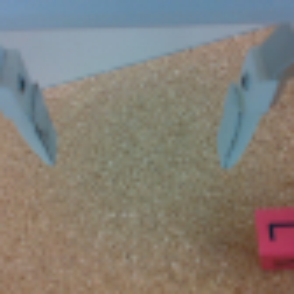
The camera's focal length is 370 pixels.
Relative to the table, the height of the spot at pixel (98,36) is three centimetres.
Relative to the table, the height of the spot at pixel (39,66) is two centimetres.
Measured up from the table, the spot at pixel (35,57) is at three centimetres.
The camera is twenty-nine centimetres above the table.
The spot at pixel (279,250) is four centimetres above the table.
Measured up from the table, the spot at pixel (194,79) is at zero centimetres.
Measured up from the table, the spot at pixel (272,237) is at three centimetres.
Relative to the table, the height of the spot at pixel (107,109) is zero centimetres.
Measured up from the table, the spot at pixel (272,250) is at four centimetres.
